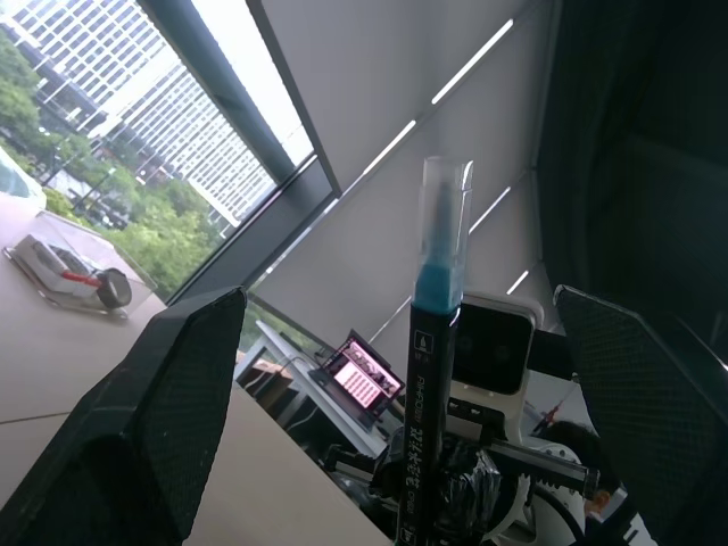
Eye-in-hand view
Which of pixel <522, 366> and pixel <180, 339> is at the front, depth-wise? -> Pixel <180, 339>.
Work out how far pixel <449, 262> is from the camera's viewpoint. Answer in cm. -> 10.1 cm.
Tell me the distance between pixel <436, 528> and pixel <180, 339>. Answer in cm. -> 10.7 cm.
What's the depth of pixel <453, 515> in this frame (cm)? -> 13.6 cm.
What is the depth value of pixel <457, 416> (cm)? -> 17.1 cm.
